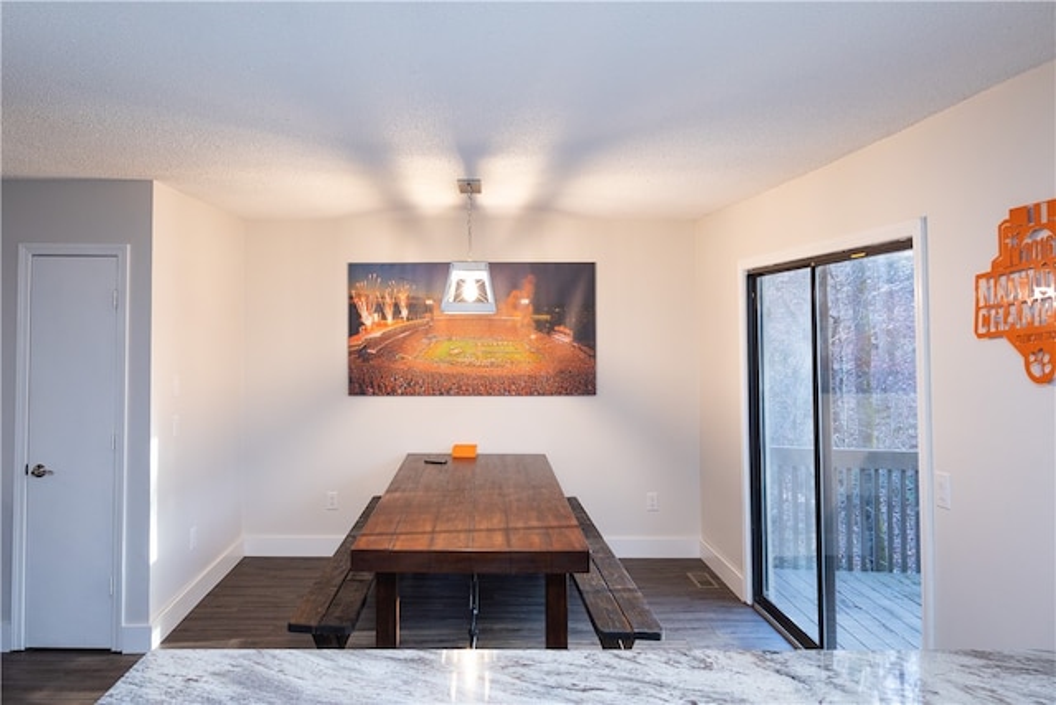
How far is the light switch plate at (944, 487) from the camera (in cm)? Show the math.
Endpoints: (943, 471), (943, 509)
Real size ≈ 13.4 cm
Apparent size = 509 − 471 = 38 px
Focal length ≈ 590 px
Depth = focal length × real size ÷ apparent size = 590 × 13.4 ÷ 38 = 208.1 cm
